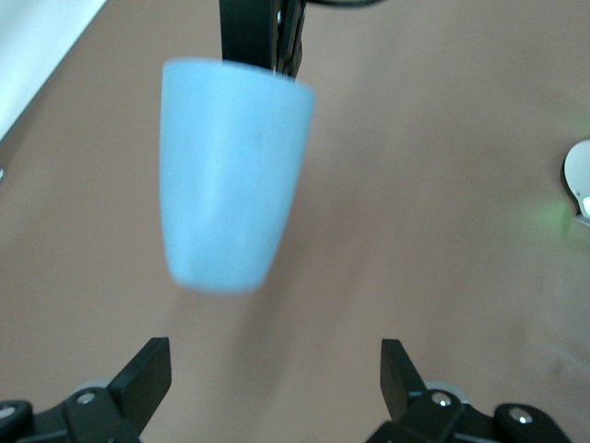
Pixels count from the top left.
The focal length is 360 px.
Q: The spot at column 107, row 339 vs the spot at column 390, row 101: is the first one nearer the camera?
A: yes
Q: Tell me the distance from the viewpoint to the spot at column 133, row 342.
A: 0.558 m
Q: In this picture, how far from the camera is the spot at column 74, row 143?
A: 0.609 m
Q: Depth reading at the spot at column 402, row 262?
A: 0.624 m
